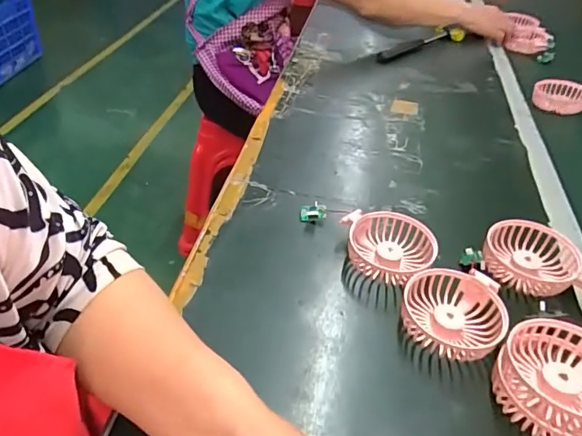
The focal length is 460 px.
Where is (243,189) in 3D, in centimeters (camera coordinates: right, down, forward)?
(-6.1, -3.7, 58.2)

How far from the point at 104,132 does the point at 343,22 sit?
4.038 feet

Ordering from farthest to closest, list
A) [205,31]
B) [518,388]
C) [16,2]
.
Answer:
[16,2], [205,31], [518,388]

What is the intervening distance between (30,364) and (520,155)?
643 millimetres

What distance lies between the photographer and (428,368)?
42.4 cm

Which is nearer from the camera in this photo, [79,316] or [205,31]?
[79,316]

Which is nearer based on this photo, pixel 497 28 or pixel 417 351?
pixel 417 351

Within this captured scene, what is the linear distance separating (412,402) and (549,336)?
131 millimetres

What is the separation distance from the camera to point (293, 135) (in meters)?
0.68

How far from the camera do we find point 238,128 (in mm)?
1083

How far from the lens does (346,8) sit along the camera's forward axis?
1.02 m

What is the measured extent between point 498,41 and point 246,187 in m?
0.74

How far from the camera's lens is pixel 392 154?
672mm

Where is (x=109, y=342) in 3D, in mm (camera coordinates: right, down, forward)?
(-125, 85, 307)

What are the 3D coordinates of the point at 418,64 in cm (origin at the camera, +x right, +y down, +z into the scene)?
(23.6, -28.9, 88.3)

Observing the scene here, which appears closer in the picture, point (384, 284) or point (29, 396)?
point (29, 396)

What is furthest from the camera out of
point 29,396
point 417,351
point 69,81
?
point 69,81

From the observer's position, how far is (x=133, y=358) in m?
0.30

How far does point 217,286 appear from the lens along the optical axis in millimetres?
482

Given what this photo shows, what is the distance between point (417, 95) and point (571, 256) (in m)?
0.42

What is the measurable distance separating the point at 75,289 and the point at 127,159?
142.2 centimetres

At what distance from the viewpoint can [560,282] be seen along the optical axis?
0.48 metres

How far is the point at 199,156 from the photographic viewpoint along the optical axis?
1208 mm
